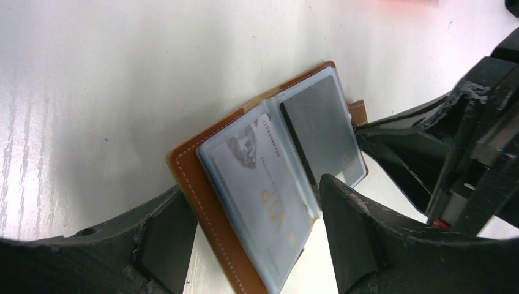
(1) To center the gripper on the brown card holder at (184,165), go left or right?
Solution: left
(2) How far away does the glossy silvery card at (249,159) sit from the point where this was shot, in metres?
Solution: 0.133m
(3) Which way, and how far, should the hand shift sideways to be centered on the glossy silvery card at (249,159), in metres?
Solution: left: 0.005m
